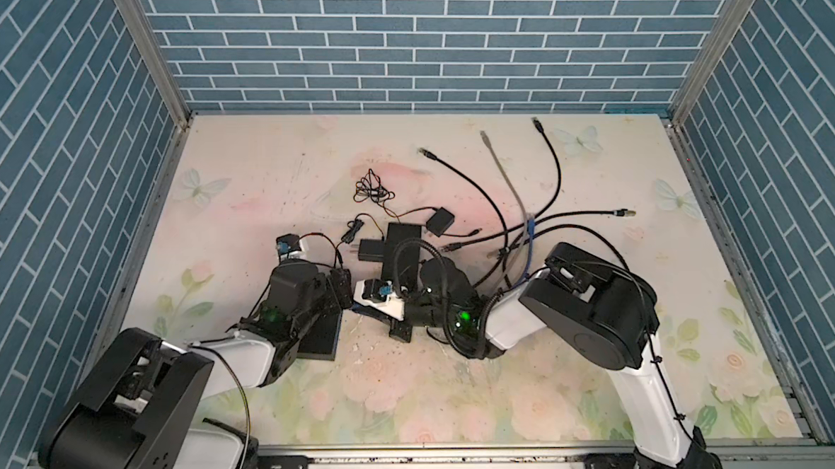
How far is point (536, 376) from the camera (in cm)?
85.6
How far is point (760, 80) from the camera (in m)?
1.001
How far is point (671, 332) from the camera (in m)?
0.904
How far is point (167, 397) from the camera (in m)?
0.450
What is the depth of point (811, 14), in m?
0.878
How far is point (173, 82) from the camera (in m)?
1.180
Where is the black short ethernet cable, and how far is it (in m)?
(425, 153), 1.161 m
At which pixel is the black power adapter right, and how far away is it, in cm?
(442, 218), 104.0 cm
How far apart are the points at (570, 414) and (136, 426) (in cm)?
64.4
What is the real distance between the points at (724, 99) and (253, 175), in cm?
102.1
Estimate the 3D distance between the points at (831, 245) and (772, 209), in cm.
14.8
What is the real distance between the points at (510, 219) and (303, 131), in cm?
51.4
